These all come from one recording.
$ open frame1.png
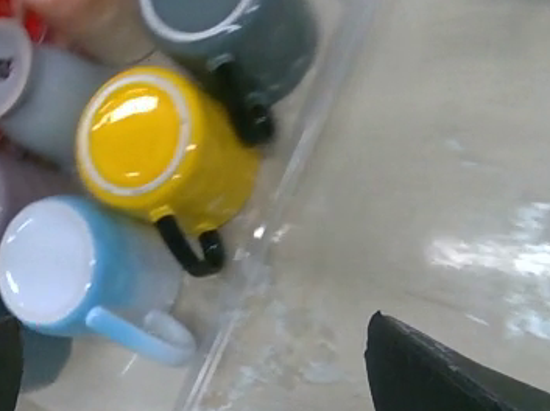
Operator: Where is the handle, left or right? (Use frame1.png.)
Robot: left
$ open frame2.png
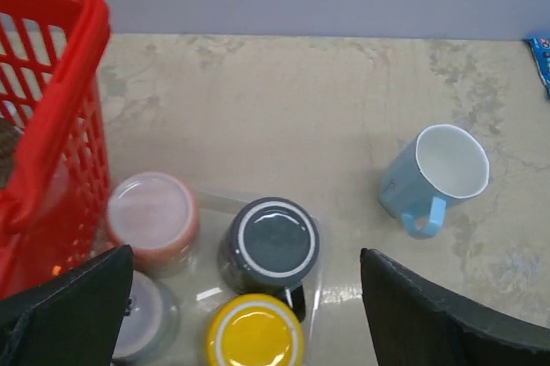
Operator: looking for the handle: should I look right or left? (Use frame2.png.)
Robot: right
